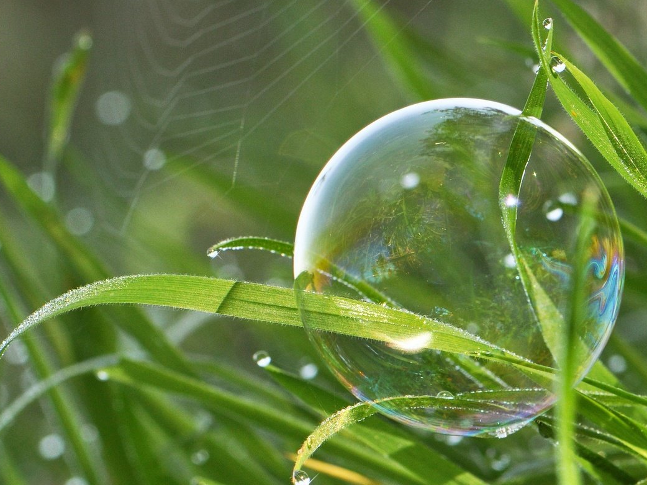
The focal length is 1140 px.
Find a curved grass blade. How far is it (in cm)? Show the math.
Pixel: (255, 311)
Edges: (36, 311), (510, 354)
Apparent span = √((510 − 36)² + (354 − 311)²) = 476 px
Actual span ≈ 6.2 cm
Distance from the camera = focal length × actual span ÷ apparent span = 1140 × 6.2 ÷ 476 = 14.8 cm
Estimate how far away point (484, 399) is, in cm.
14.9
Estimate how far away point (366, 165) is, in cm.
16.0
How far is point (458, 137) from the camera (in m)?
0.157
